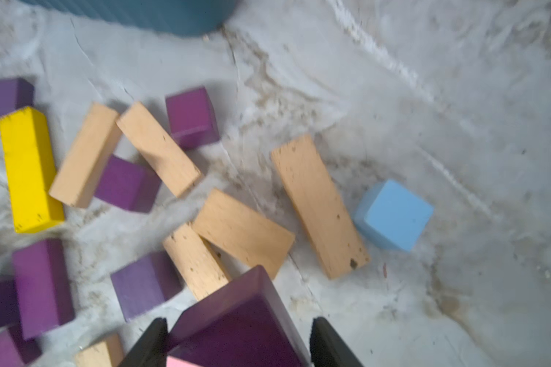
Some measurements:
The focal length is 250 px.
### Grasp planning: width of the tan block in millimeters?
Close to 30 mm.

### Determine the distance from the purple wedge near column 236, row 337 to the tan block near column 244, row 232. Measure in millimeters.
Best guess: 74 mm.

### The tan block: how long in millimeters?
around 59 mm

